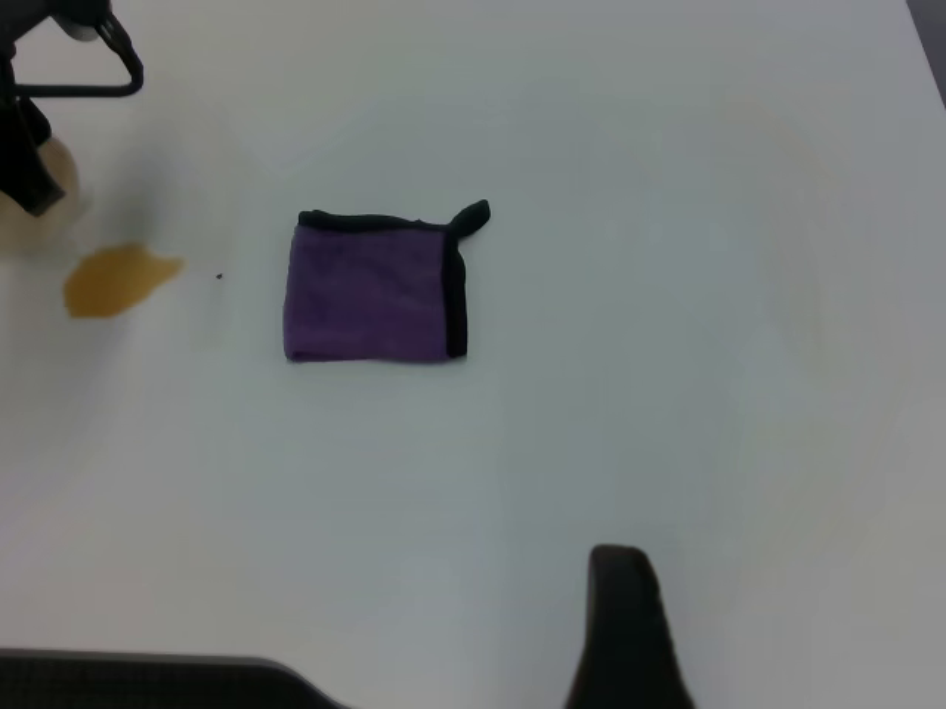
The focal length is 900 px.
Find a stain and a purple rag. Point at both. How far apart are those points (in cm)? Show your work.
Stain: pixel (113, 279), depth: about 58.9 cm
Purple rag: pixel (376, 288), depth: about 57.1 cm
Difference in the image plane: about 17.2 cm
Depth difference = 58.9 - 57.1 = 1.8 cm
Distance = sqrt(difference in the image plane^2 + depth difference^2) = sqrt(17.2^2 + 1.8^2) = 17.3 cm
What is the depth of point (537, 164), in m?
0.643
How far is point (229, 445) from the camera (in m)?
0.524
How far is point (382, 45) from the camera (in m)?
0.712
